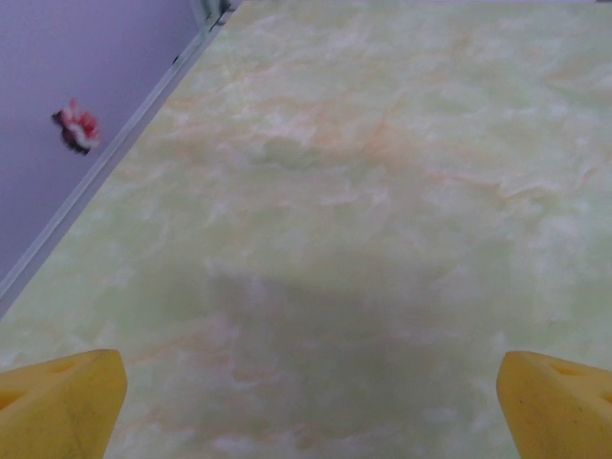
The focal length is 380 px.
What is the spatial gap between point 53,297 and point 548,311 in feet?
0.821

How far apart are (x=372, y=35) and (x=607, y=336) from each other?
274 millimetres

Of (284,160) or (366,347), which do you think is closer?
(366,347)

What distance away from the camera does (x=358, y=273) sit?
0.190 metres

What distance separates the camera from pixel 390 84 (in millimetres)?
276

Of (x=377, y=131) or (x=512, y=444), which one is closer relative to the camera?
(x=512, y=444)

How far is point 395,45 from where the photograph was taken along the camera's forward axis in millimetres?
305

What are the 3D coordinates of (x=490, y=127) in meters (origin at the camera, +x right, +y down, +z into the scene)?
(0.118, -0.065, 0.238)

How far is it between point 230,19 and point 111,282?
0.943 feet

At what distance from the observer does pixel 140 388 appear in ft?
0.556

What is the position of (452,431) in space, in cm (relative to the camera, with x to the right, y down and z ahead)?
(5.7, 7.9, 14.5)

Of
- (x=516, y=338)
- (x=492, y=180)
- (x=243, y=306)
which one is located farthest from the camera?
(x=492, y=180)

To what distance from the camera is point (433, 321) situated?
171 mm

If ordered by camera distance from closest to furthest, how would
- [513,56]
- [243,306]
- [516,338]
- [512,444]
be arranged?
[512,444] < [516,338] < [243,306] < [513,56]

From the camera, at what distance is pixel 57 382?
0.073 metres

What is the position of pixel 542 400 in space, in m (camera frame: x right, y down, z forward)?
(0.049, 0.035, 0.077)

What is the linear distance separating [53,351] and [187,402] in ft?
0.257

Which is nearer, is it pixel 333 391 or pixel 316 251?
pixel 333 391

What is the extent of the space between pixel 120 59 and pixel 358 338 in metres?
0.327

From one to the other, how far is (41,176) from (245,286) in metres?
0.209

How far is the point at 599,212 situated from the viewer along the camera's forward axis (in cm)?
19.4

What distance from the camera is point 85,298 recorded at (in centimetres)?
20.1

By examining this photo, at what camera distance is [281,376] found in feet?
0.543
